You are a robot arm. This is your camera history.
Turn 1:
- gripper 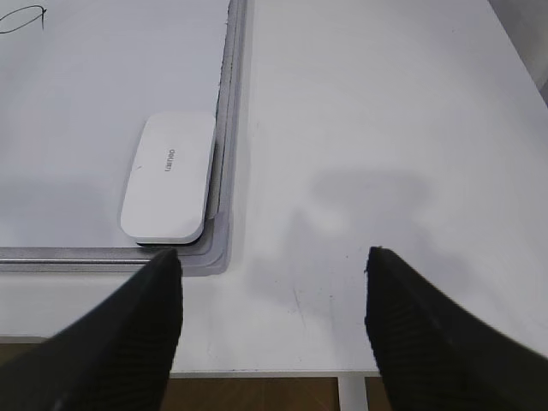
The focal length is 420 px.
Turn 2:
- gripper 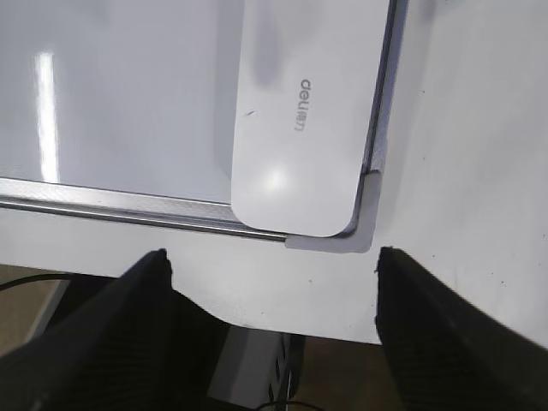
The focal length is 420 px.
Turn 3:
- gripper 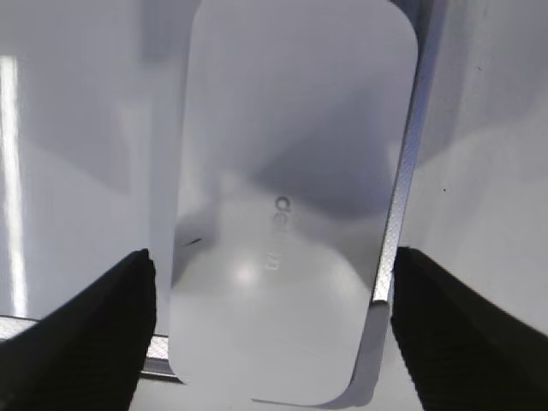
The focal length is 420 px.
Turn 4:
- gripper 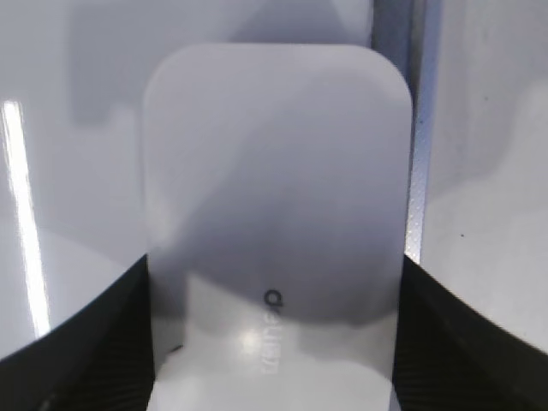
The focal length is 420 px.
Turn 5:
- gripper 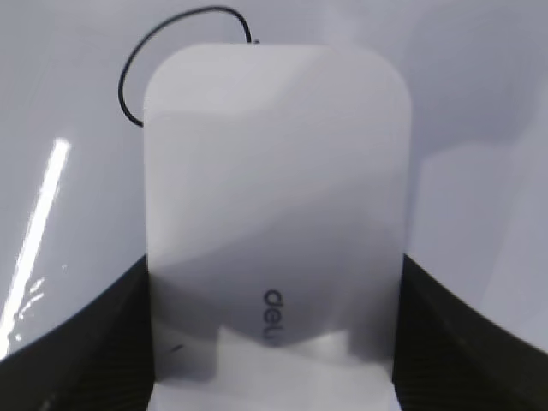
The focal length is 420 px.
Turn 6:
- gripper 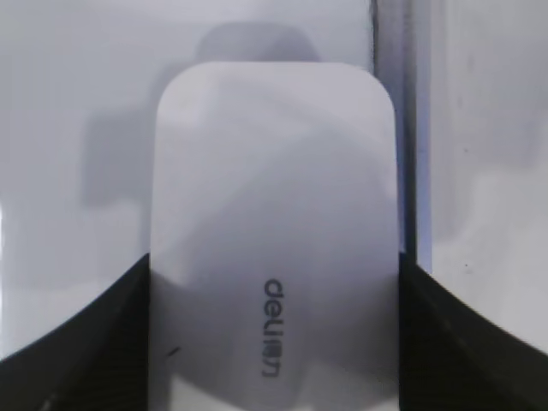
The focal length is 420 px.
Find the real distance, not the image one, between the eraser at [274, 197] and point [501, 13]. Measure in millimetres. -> ~114 mm
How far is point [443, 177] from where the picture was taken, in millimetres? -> ~152 mm
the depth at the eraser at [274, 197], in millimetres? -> ~103 mm
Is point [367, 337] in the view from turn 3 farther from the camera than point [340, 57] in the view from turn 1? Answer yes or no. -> no
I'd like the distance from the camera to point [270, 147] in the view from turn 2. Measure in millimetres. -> ~202 mm
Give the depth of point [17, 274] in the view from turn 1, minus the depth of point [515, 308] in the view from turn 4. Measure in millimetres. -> 172 mm
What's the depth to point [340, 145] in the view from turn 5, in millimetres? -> ~99 mm
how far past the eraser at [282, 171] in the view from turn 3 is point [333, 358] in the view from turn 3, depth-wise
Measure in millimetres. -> ~21 mm
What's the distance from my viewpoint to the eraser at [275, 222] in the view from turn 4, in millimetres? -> ~98 mm
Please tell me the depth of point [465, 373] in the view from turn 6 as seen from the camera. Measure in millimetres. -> ~72 mm
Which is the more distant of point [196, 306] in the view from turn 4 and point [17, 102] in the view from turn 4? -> point [17, 102] in the view from turn 4
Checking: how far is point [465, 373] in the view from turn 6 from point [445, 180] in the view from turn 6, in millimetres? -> ~92 mm
